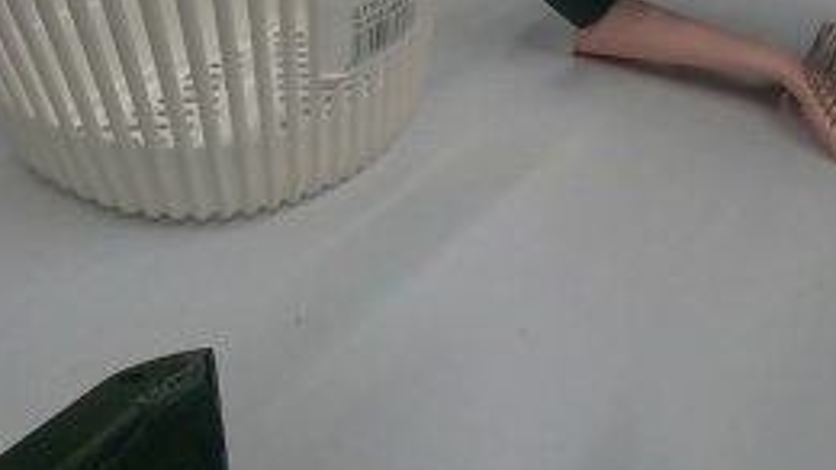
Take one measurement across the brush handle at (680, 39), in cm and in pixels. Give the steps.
Physical span ≈ 9.4 cm
Opposite edges: (595, 23), (800, 63)
Apparent span = sqrt((800 - 595)^2 + (63 - 23)^2) = 209 px
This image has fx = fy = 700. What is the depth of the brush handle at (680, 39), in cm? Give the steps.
Distance = focal length * physical span / apparent span = 700 * 9.4 / 209 = 31.5 cm
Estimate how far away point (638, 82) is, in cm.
32.6
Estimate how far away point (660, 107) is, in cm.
31.4
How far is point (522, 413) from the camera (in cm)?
19.5
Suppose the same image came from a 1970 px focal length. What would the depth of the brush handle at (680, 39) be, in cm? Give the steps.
Distance = focal length * physical span / apparent span = 1970 * 9.4 / 209 = 88.6 cm
